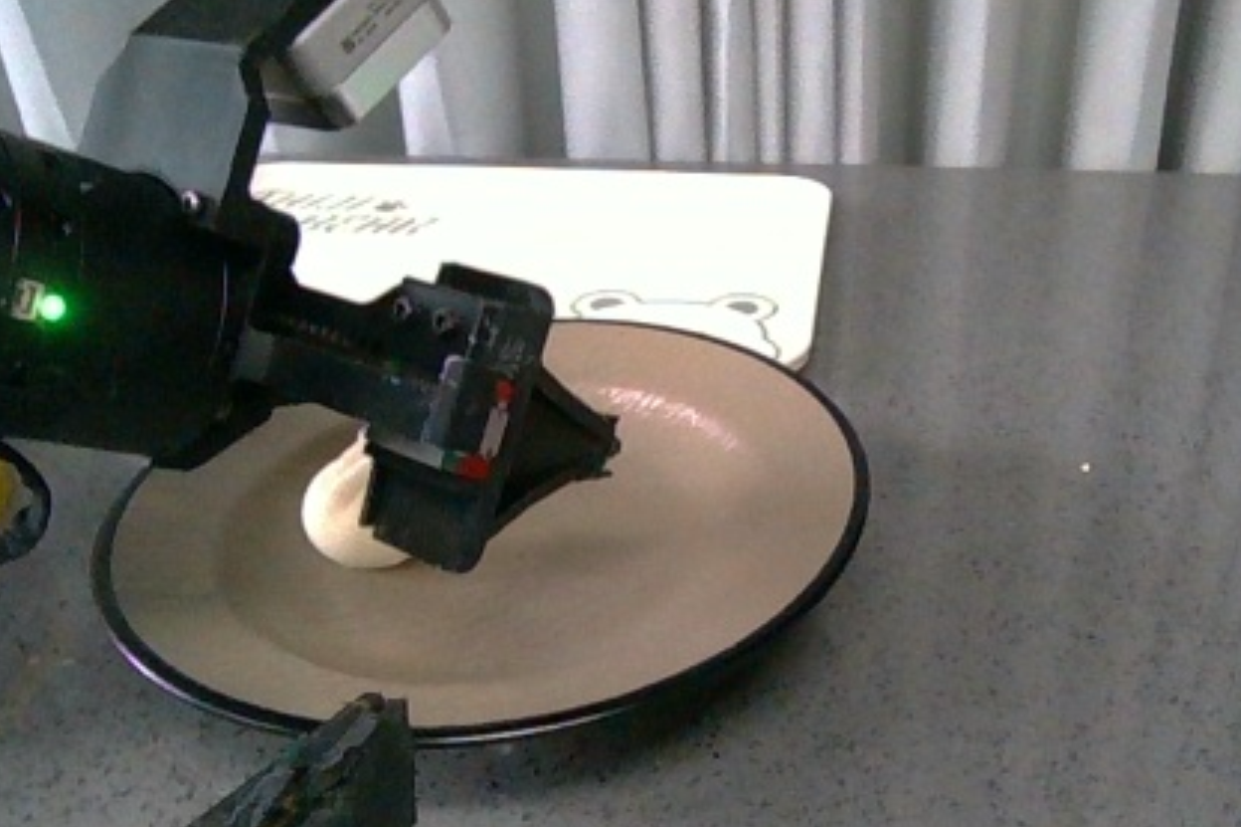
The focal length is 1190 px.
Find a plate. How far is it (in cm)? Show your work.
Location: (642, 577)
Opposite edges: (132, 662), (855, 434)
Apparent size = sqrt((855 - 132)^2 + (662 - 434)^2) = 758 px
Real size: about 21.0 cm
Depth = focal length * real size / apparent size = 1190 * 21.0 / 758 = 33.0 cm
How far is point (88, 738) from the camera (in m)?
0.330
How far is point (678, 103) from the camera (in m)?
0.762
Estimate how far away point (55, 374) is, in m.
0.227
